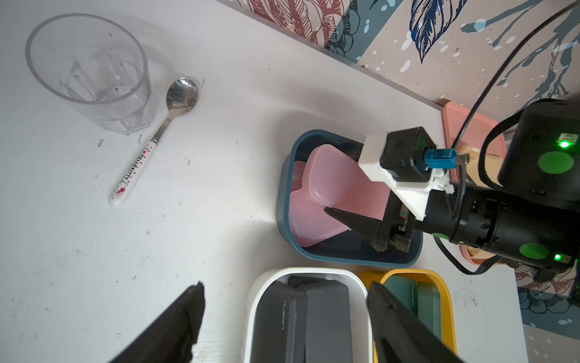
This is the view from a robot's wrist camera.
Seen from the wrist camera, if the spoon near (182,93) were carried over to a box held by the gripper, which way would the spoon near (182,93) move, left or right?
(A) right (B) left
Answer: (A) right
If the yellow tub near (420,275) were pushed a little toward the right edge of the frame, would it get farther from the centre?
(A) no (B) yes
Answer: (B) yes
